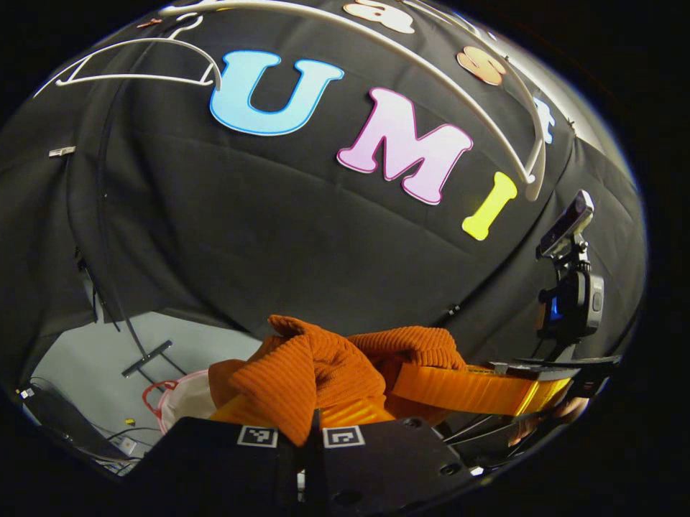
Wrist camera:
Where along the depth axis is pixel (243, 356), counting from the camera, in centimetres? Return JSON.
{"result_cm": 93.3}

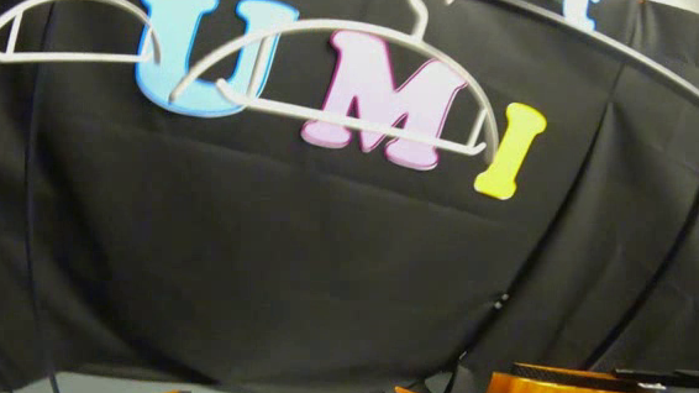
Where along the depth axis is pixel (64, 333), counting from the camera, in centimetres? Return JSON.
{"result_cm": 92.3}

